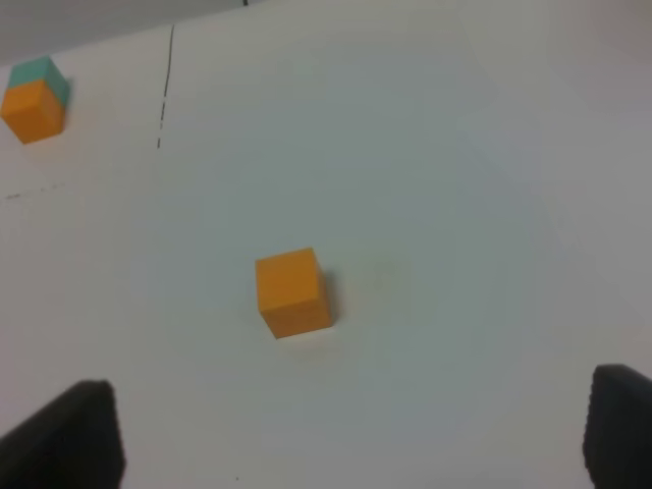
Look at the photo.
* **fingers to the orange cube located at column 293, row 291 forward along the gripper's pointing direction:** 24.4 centimetres.
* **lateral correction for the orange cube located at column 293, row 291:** Left.
